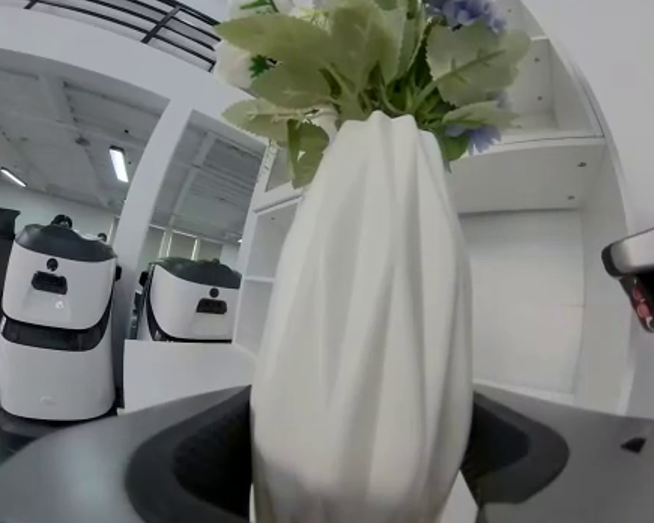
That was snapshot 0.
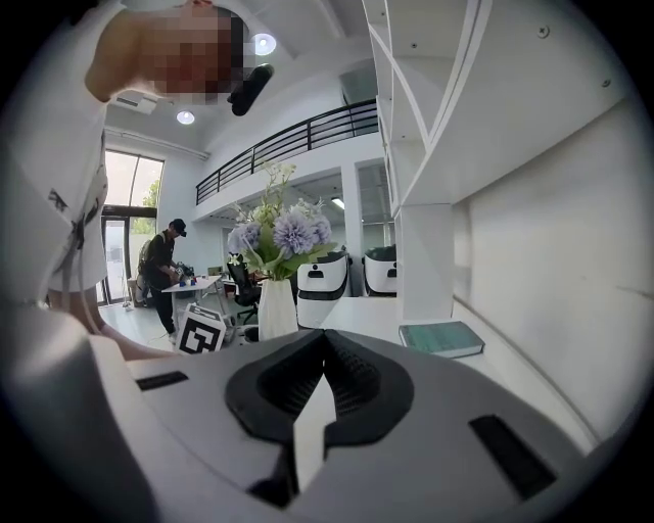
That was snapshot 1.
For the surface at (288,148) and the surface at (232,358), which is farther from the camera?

surface at (288,148)

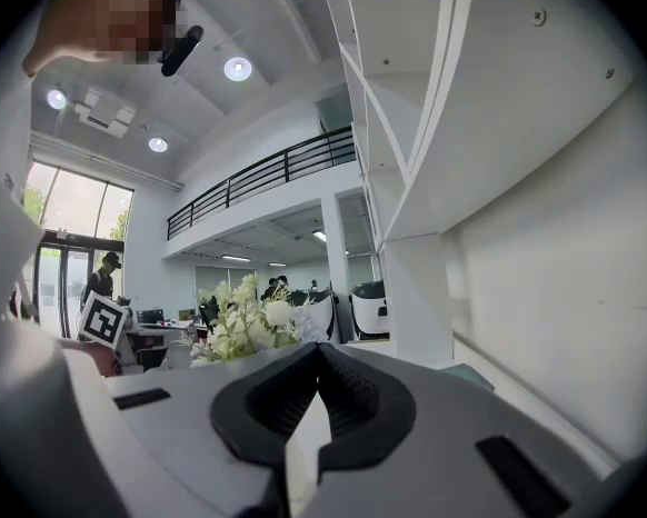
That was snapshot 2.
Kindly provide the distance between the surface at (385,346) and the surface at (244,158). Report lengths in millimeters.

3889

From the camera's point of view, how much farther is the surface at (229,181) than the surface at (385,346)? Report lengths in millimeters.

2166

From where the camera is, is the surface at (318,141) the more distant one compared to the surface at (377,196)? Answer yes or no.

yes

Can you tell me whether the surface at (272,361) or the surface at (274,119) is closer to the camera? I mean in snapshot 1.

surface at (272,361)

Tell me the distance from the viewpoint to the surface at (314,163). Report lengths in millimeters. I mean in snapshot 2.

2540

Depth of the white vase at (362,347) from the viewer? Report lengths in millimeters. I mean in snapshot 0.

67

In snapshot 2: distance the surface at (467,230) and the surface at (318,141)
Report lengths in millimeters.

2879

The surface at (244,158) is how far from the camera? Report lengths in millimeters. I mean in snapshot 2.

2983

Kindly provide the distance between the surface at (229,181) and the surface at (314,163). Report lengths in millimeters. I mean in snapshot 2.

1789

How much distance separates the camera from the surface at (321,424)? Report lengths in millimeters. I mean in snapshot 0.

63

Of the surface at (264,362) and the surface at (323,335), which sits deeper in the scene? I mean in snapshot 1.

surface at (323,335)

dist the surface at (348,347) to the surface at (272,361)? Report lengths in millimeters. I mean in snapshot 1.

43

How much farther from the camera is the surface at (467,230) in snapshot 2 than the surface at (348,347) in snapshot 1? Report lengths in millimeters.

402

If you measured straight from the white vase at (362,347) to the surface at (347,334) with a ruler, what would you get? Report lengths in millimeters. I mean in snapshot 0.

7

